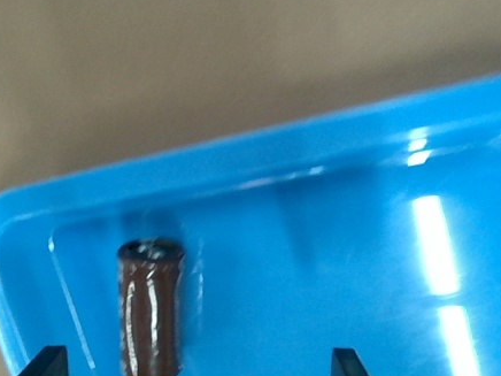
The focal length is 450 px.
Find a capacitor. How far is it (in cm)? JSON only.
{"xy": [151, 311], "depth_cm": 19.3}
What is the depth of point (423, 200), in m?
0.179
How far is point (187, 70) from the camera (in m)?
0.192
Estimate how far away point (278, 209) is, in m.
0.193
